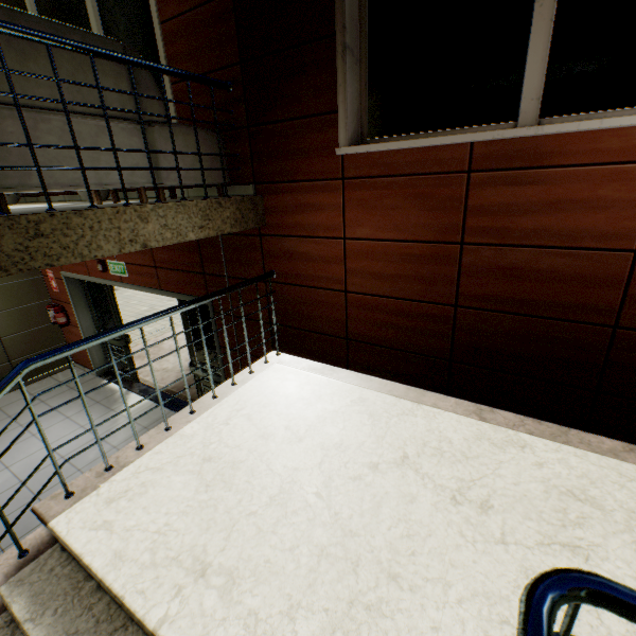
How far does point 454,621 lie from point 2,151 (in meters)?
3.40

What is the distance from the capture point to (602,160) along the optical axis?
197 cm

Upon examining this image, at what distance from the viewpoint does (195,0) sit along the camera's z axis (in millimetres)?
3039

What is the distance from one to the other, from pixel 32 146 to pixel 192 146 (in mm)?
1238

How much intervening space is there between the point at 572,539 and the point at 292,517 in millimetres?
1531

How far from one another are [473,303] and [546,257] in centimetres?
58

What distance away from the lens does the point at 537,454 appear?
235cm

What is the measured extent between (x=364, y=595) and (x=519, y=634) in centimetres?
117

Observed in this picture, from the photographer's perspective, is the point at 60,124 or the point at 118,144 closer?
the point at 60,124

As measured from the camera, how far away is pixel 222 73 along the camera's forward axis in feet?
10.3

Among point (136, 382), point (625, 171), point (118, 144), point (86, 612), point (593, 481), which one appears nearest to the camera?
point (86, 612)

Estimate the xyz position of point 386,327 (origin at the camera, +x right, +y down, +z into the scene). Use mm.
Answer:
(632, 81, 3128)

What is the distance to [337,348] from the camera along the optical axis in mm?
3525

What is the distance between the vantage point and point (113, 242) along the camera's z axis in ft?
7.43

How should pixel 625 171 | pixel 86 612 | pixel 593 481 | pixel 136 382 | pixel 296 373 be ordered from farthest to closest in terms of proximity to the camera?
1. pixel 136 382
2. pixel 296 373
3. pixel 593 481
4. pixel 625 171
5. pixel 86 612

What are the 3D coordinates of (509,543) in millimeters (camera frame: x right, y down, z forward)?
(1020, 1199, 1800)

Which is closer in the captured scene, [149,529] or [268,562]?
[268,562]

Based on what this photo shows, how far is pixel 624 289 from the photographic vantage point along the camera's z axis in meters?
2.11

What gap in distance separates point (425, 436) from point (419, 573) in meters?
1.02

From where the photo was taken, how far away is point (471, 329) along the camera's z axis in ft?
8.91

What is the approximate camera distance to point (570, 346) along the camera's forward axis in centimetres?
238

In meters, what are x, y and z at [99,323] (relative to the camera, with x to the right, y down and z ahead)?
(-4.47, 0.11, 7.00)

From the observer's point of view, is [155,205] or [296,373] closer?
[155,205]
